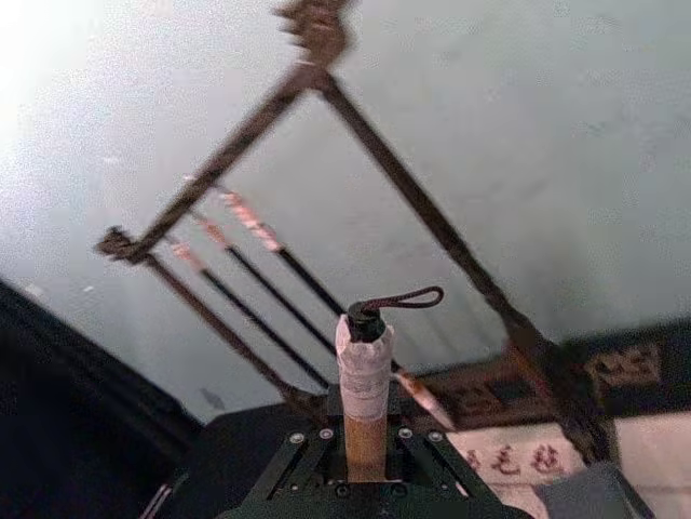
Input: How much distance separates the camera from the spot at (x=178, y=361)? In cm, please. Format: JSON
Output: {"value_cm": 83.2}
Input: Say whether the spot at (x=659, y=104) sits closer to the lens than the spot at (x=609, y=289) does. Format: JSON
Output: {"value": true}
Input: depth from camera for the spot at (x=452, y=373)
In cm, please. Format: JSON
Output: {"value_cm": 33.6}
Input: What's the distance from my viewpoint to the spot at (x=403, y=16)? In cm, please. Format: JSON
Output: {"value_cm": 29.0}
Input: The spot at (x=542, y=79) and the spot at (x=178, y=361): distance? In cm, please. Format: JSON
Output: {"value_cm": 78.2}
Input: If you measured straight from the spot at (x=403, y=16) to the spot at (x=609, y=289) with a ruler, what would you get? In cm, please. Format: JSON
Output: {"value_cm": 28.2}
